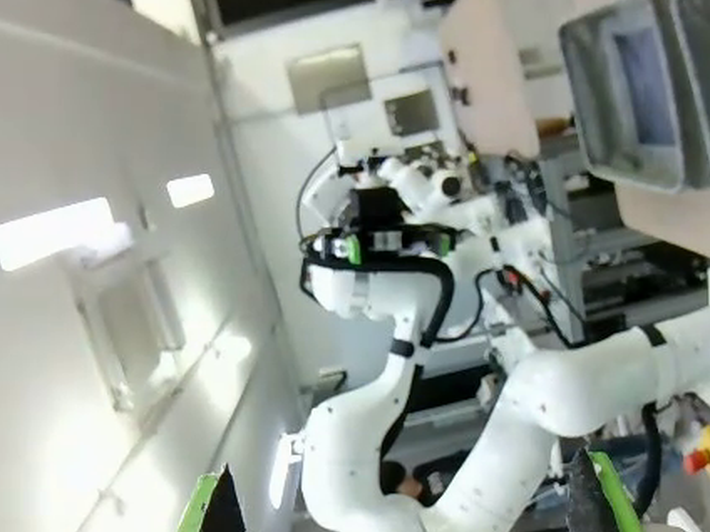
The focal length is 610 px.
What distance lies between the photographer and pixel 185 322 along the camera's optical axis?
3.81 metres

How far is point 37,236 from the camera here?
2393mm

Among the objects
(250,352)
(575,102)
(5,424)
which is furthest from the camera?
(250,352)

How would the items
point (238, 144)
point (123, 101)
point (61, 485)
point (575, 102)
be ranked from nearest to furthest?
1. point (575, 102)
2. point (61, 485)
3. point (123, 101)
4. point (238, 144)

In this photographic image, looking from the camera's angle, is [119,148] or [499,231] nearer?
[499,231]

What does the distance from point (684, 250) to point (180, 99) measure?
13.699 ft

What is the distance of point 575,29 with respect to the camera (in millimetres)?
784

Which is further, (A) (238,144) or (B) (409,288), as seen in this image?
(A) (238,144)

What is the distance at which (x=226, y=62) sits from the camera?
600.7cm

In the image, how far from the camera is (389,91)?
604.2 centimetres

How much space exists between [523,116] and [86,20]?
9.369 feet

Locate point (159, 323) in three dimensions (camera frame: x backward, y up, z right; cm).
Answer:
(-338.5, -31.8, -111.8)

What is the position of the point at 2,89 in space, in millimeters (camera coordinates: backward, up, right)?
(-2340, 812, -1560)

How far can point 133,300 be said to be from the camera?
315.7 centimetres

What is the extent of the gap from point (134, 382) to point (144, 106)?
2170 mm

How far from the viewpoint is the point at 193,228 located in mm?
4508

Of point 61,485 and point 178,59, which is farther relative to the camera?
point 178,59

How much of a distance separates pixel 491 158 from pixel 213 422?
2.45m

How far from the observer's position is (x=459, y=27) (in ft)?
7.52

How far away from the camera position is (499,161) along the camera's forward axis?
219.0 cm

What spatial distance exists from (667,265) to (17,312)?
8.188 feet

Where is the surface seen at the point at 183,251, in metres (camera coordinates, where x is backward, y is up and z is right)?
(-4.155, 0.109, -1.191)

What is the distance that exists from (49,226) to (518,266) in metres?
1.97
